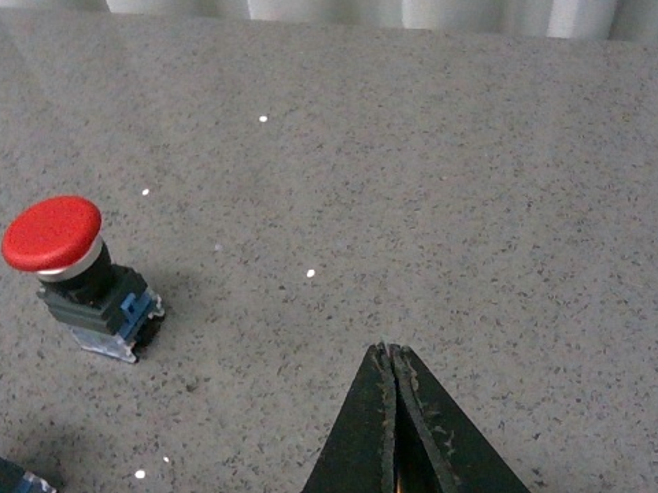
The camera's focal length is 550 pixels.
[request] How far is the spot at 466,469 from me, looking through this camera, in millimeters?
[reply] Approximately 68 millimeters.
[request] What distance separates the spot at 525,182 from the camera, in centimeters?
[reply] Approximately 30.4 centimeters.
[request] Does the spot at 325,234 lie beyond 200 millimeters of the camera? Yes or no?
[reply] Yes.
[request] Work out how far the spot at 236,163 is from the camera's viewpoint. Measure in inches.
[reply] Approximately 13.5 inches.
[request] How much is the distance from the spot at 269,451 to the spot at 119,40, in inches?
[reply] Approximately 15.6 inches.
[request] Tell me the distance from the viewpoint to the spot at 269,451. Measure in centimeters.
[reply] Approximately 21.9 centimeters.
